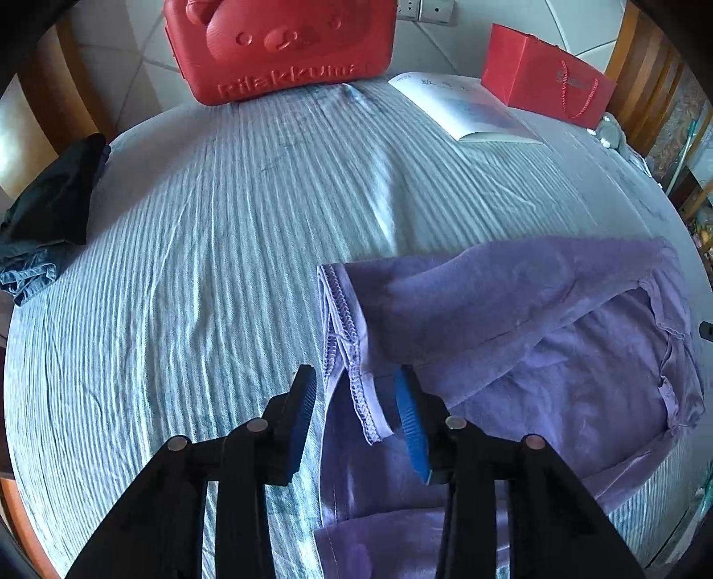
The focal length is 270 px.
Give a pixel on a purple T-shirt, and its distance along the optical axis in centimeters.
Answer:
(534, 348), 15.5 centimeters

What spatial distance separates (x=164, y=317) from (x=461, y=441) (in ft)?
0.67

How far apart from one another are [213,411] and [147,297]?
112 mm

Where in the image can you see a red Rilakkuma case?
[285,45]

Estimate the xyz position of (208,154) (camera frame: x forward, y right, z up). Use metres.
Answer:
(0.248, -0.165, 0.170)

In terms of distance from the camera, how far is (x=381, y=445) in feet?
0.44

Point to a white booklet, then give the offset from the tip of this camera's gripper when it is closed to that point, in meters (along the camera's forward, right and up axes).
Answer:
(468,106), offset (0.142, 0.153, 0.296)

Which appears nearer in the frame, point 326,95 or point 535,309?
point 535,309

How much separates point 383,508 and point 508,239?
21.6cm

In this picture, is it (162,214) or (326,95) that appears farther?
(326,95)

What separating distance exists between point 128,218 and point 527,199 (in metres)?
0.42

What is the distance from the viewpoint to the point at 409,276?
0.17 meters

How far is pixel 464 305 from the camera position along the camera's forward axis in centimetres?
15.8

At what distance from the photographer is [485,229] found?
202 mm

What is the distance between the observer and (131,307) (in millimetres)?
173

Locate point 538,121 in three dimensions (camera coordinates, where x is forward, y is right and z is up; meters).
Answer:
(0.312, 0.319, 0.313)

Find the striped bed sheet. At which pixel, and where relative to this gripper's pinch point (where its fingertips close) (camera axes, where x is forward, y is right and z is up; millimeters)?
(200, 267), offset (56, -116, 63)

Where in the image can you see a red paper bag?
(548, 71)

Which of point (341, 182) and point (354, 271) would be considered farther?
point (341, 182)

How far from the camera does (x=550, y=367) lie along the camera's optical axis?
148 mm

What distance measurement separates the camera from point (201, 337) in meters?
0.17

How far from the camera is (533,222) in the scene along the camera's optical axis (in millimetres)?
209
